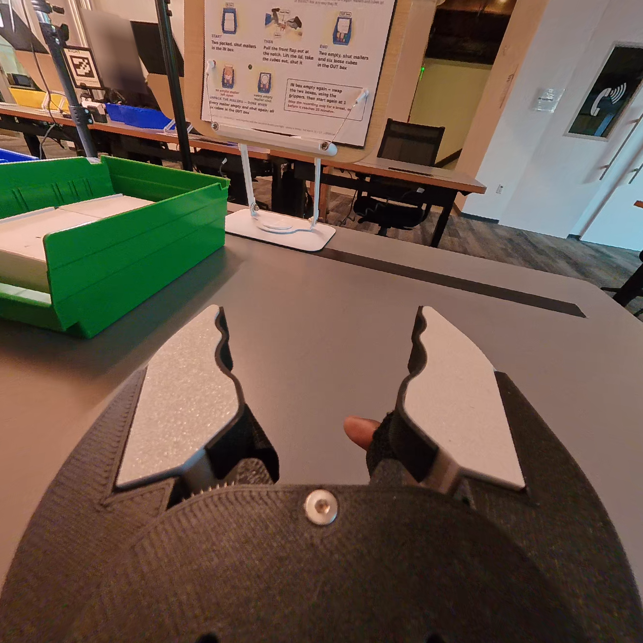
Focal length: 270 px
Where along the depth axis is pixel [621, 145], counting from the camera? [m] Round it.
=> Looks like 3.25 meters.
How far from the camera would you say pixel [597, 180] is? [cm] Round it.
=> The camera is 347 centimeters from pixel [597, 180].
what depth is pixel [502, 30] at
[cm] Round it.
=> Approximately 470 centimeters.
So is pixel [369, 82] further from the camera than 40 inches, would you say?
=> no
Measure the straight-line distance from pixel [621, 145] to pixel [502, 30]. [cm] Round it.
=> Roughly 332 centimeters.
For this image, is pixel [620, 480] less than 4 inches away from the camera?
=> no
